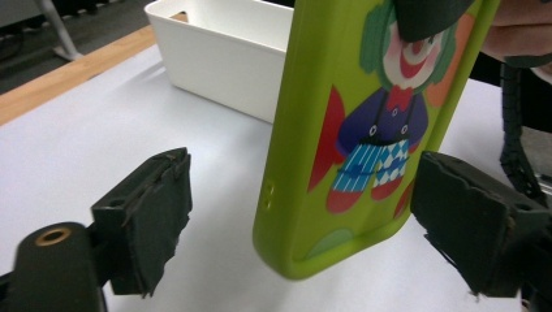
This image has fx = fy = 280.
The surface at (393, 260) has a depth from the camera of 221 millimeters.
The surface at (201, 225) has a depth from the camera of 234 millimeters.
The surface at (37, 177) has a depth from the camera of 260 millimeters.
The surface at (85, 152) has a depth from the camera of 283 millimeters.
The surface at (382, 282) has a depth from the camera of 209 millimeters.
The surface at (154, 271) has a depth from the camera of 69 millimeters.
